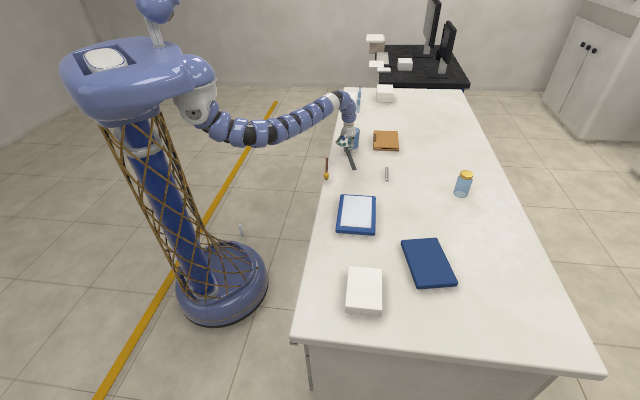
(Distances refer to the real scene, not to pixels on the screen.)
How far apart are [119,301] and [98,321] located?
0.155m

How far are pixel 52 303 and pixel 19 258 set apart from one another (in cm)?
65.0

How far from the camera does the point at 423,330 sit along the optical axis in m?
1.092

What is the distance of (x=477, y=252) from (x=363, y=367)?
0.662m

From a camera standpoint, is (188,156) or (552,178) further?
(188,156)

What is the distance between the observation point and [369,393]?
1.362 meters

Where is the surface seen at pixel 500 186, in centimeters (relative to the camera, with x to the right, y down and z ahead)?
(94.9, -7.1, 168.1)

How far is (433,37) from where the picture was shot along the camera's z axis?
3.027 meters

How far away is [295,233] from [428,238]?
135.0 centimetres

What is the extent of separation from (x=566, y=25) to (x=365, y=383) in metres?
4.941

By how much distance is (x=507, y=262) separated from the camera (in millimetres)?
1301

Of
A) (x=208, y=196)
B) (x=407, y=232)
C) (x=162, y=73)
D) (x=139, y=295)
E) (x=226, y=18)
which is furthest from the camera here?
(x=226, y=18)

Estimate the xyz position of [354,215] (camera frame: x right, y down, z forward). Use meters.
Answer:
(0.161, 0.072, 1.492)

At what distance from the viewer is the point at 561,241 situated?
2.398 m

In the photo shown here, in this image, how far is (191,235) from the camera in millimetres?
1579

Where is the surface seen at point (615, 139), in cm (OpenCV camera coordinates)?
(313.6, -64.2, 339.2)

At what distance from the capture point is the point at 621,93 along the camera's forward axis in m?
3.100

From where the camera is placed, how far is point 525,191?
9.383 ft

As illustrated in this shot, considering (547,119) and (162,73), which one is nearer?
(162,73)

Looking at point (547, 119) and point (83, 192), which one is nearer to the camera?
point (83, 192)

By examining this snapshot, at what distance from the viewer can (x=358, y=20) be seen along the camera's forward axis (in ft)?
14.092

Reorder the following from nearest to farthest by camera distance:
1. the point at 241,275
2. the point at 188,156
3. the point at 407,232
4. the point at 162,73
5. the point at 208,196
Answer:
the point at 162,73 < the point at 407,232 < the point at 241,275 < the point at 208,196 < the point at 188,156

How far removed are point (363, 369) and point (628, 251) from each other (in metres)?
2.344
